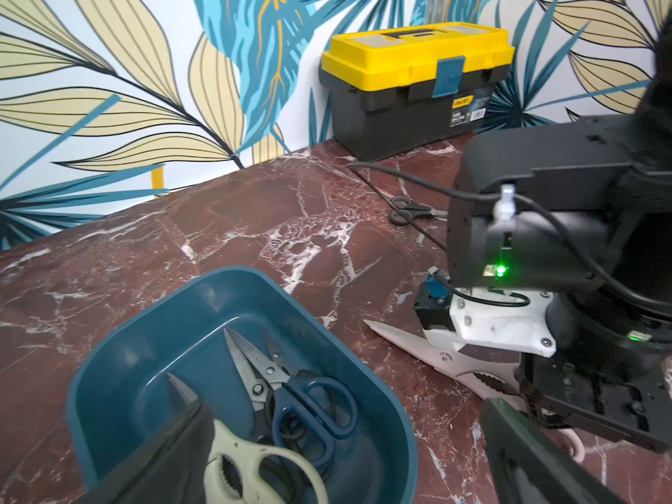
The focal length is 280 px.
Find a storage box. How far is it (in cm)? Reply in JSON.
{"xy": [409, 81], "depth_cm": 47.9}
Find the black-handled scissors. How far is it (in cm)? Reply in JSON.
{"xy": [406, 207], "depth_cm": 45.2}
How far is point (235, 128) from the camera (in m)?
0.545
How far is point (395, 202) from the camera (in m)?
0.470
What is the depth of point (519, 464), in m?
0.076
